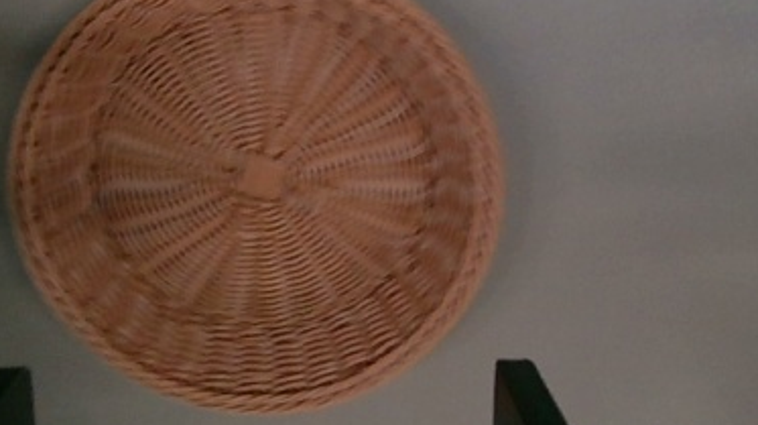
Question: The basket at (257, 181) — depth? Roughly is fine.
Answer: roughly 511 millimeters

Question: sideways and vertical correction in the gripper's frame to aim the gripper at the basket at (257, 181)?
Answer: left by 61 millimeters; down by 56 millimeters

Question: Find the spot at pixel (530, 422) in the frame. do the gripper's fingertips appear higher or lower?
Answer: higher

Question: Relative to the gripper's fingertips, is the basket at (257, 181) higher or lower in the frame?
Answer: higher

